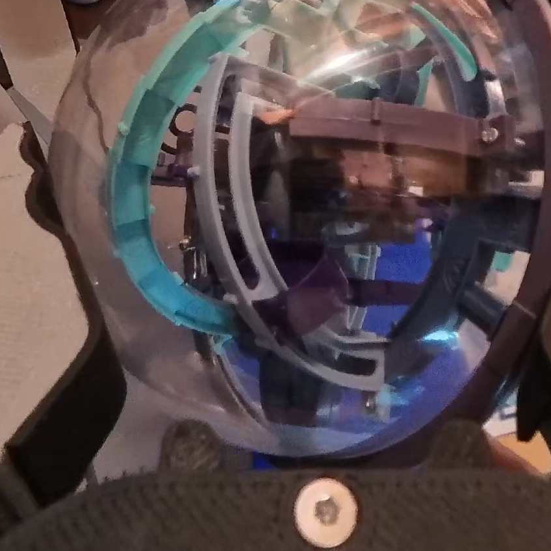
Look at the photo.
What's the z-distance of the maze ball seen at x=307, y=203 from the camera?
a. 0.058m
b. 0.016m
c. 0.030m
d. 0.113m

d

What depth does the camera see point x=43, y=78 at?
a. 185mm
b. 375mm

a

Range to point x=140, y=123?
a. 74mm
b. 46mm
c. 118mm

c

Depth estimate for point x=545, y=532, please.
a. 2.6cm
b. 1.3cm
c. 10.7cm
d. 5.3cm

d

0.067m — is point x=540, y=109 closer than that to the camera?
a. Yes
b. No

b

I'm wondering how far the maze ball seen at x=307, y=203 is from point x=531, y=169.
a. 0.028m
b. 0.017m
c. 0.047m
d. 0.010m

c

